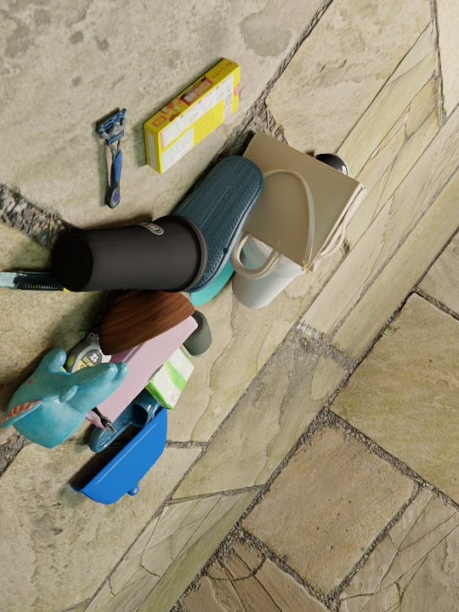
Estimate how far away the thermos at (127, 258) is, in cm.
99.7
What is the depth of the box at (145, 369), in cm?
123.1
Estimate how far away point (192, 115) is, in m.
0.962
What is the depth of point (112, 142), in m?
0.904
